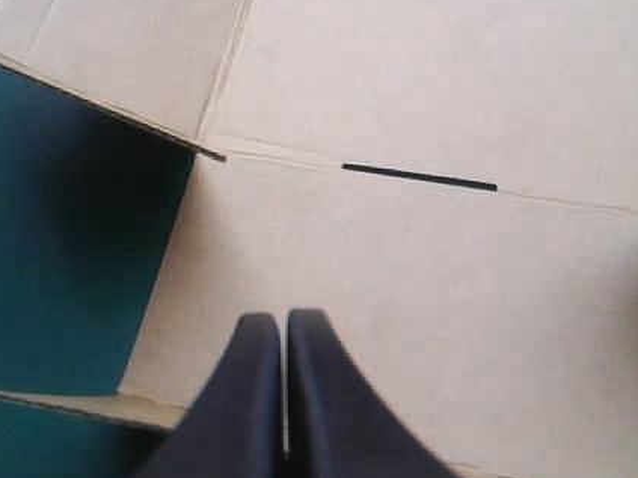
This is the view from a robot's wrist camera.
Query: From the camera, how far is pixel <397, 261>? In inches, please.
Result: 10.7 inches.
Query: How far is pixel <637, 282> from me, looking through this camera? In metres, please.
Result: 0.266 metres.
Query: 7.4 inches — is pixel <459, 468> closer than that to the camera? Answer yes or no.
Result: No.
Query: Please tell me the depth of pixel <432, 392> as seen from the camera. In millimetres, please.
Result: 254 millimetres.
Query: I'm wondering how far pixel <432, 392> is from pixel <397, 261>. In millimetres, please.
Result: 47 millimetres.
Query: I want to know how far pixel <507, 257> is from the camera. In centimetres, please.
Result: 27.2 centimetres.
